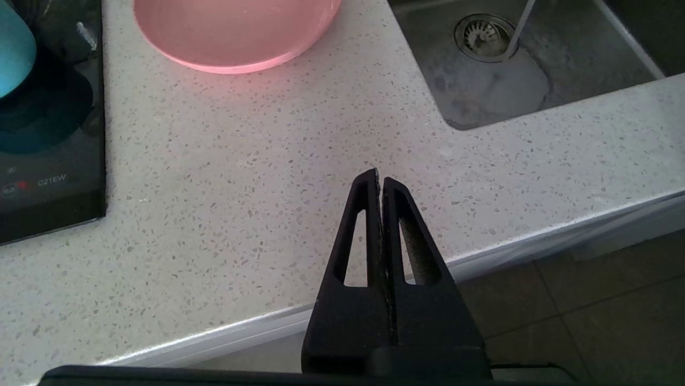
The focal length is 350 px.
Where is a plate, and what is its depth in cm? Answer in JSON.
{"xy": [236, 29], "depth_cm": 34.1}
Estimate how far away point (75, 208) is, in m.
0.271
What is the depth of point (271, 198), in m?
0.277
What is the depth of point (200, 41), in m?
0.329
